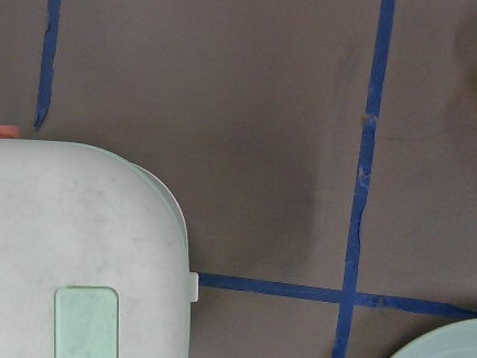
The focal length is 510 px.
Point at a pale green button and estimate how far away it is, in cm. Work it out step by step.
Position in the image: (86, 308)
Endpoints: (55, 341), (117, 341)
Span in pixels = 117 - 55 = 62 px
Actual span ~ 2.5 cm
Depth = focal length * actual span / span in pixels = 510 * 2.5 / 62 = 20.6 cm
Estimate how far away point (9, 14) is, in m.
0.388
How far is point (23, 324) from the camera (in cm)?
20.5
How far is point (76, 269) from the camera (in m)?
0.203
